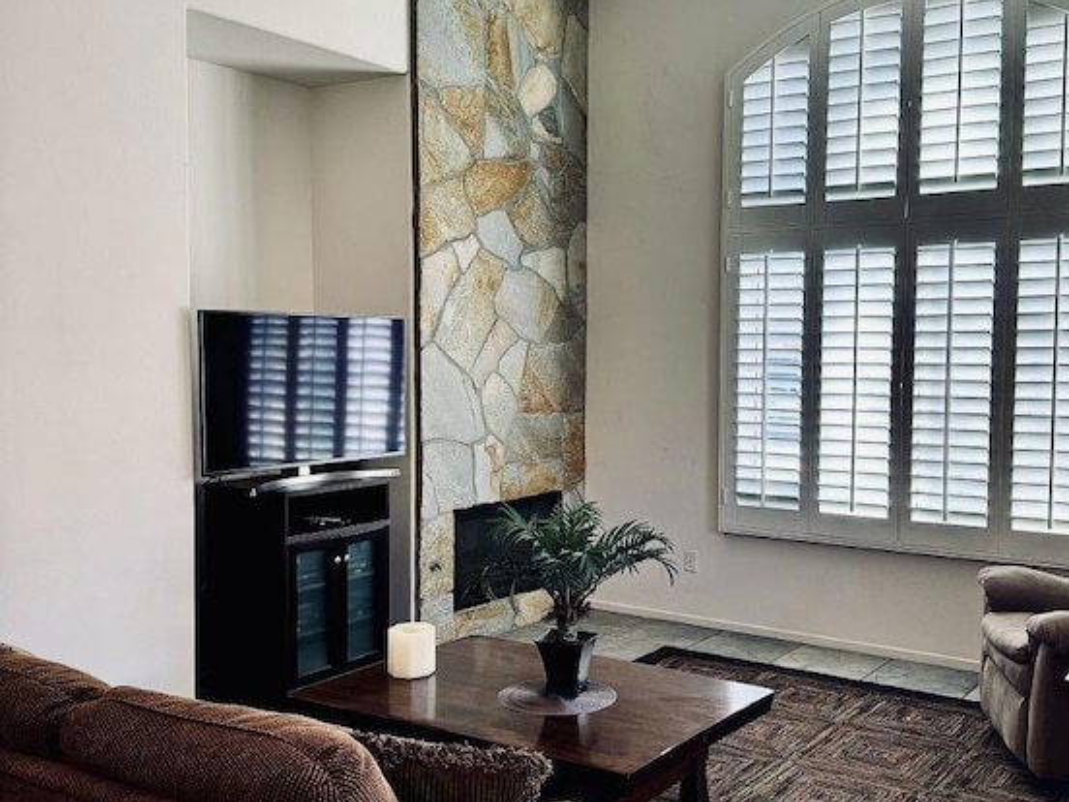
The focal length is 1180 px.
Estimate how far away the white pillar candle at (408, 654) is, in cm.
355.1
